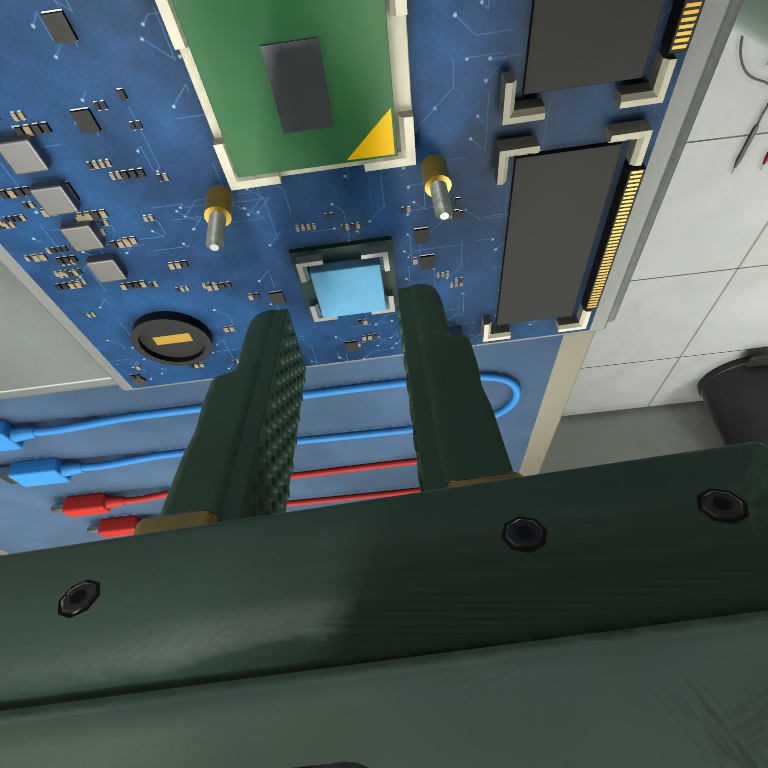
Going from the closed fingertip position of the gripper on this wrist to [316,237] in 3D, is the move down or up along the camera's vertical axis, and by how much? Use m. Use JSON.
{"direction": "up", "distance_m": 0.026}

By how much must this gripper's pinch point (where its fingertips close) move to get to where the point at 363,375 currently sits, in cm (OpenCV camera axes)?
(0.0, 1.1, 10.3)

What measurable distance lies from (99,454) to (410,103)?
0.258 m

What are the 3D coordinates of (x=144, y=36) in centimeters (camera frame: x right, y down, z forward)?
(-4.6, -6.7, 10.7)

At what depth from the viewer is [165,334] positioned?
0.180 meters

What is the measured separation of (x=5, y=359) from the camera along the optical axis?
0.691ft

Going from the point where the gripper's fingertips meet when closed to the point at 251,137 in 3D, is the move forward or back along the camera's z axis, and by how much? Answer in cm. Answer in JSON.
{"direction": "back", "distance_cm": 3.1}

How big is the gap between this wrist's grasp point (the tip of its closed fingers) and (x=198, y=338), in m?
0.061

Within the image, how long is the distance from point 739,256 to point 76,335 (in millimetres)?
1593

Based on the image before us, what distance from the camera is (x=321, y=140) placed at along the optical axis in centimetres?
12.2

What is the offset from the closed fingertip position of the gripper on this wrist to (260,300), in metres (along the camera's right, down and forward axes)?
(-0.029, -0.011, 0.021)

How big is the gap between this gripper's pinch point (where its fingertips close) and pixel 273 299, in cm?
3.3

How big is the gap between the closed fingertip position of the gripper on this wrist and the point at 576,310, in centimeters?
8.5

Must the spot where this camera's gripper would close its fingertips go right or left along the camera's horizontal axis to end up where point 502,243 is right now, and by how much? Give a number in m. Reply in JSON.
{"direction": "right", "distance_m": 0.044}

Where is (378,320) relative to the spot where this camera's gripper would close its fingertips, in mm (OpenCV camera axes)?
(8, -6, 34)

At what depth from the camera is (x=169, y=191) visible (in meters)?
0.136

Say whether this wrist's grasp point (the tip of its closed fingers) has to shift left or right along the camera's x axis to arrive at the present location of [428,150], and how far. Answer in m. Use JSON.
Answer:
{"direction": "right", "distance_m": 0.020}

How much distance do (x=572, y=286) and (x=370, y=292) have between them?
6.6 cm

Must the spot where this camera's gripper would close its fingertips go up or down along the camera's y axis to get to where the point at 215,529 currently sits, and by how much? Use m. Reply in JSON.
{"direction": "down", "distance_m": 0.033}

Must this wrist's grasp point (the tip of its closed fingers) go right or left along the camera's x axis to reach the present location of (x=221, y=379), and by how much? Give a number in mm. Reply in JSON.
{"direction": "left", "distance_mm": 26}
